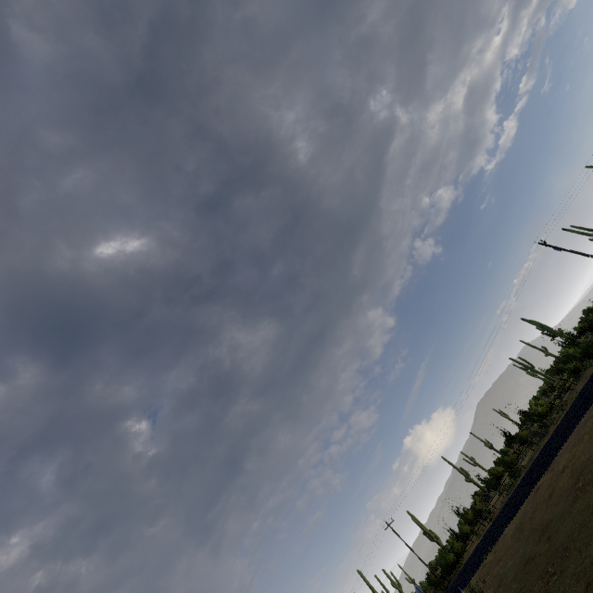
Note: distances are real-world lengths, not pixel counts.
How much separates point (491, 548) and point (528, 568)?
1102cm

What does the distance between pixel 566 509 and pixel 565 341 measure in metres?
48.9

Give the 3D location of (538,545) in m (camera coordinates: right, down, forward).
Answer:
(10.87, 11.16, 13.30)

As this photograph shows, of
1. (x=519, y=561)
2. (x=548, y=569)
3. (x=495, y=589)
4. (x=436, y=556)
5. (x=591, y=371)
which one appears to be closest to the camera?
(x=548, y=569)

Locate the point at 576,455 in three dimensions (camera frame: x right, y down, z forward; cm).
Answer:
(1445, 819, 1528)

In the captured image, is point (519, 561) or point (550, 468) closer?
point (519, 561)

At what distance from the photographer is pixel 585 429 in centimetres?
1625

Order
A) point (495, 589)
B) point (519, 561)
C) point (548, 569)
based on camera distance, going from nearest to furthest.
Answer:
point (548, 569) → point (519, 561) → point (495, 589)

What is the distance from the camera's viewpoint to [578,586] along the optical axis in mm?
8547

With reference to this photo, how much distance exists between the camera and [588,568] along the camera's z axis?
8586mm

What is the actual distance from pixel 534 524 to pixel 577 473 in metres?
4.24

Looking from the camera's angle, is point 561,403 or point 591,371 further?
point 561,403

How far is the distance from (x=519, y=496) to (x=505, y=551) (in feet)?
22.5

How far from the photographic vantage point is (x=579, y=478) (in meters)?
13.1

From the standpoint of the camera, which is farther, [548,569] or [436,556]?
[436,556]

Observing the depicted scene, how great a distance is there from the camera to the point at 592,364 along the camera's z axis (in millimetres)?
25609

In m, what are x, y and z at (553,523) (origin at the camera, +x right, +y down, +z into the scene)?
(11.39, 10.08, 13.13)

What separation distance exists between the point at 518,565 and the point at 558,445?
9.37 metres

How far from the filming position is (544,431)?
27.9 m

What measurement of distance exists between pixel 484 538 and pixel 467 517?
1782cm

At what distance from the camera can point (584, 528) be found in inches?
400

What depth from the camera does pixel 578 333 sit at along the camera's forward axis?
47.4m

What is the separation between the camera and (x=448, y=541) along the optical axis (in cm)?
5359
